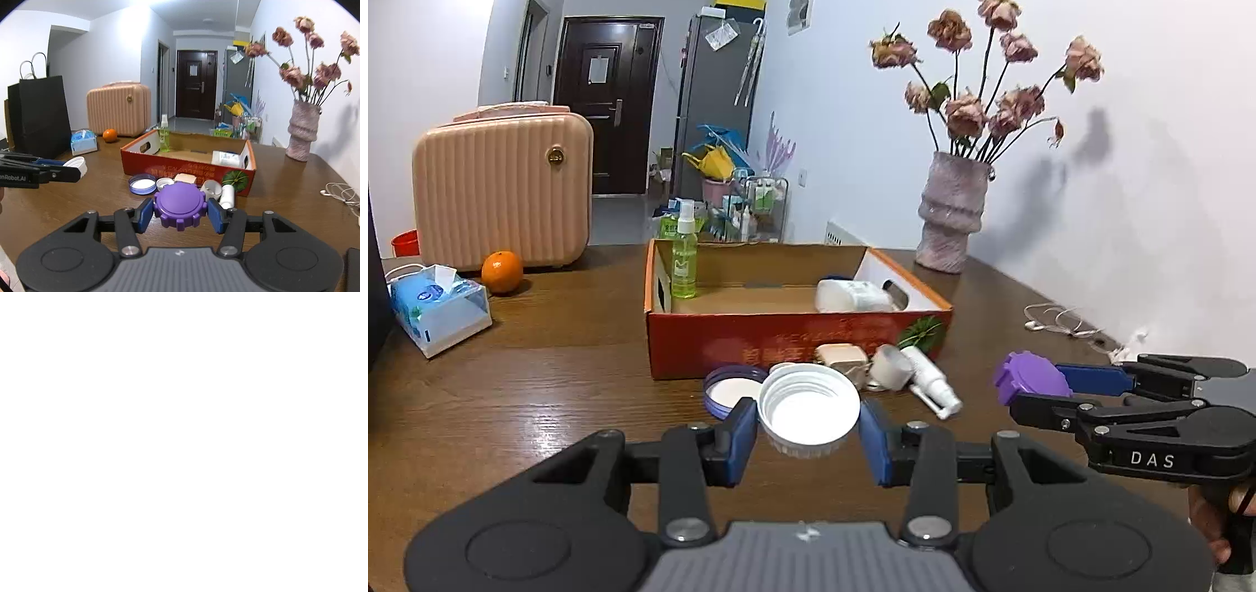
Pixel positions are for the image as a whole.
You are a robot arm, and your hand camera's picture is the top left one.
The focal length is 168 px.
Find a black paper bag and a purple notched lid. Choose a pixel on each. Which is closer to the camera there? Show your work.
Black paper bag: at (42, 114), depth ≈ 42.7 cm
Purple notched lid: at (179, 204), depth ≈ 12.7 cm
Comparison: 12.7 < 42.7
Answer: purple notched lid
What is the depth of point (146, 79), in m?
2.823
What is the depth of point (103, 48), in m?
2.408
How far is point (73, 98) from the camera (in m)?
2.968
